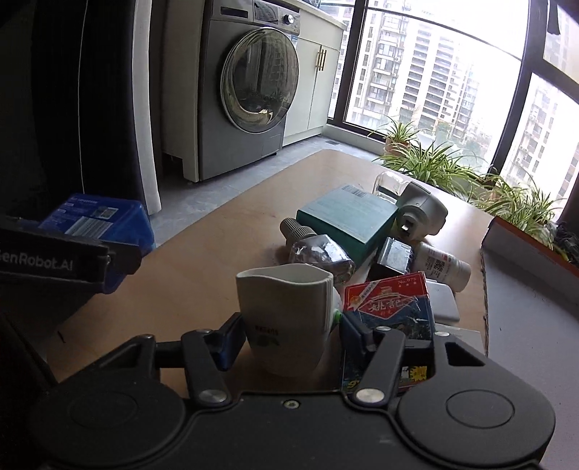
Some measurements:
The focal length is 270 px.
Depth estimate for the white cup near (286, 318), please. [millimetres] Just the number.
110
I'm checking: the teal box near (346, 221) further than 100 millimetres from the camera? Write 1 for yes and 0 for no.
1
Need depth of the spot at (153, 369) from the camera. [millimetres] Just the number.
70
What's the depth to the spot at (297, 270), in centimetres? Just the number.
12.0
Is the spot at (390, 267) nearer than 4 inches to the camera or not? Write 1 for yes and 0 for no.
0
